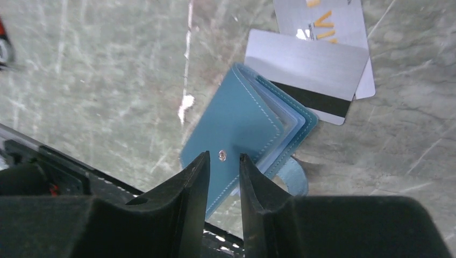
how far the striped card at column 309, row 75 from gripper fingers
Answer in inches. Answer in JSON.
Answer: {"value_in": 3}
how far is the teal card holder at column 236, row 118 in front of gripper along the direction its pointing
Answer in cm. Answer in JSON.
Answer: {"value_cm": 3}
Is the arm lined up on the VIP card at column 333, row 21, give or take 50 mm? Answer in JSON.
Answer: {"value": false}
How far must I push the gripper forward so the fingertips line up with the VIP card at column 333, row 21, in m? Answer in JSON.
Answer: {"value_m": 0.07}
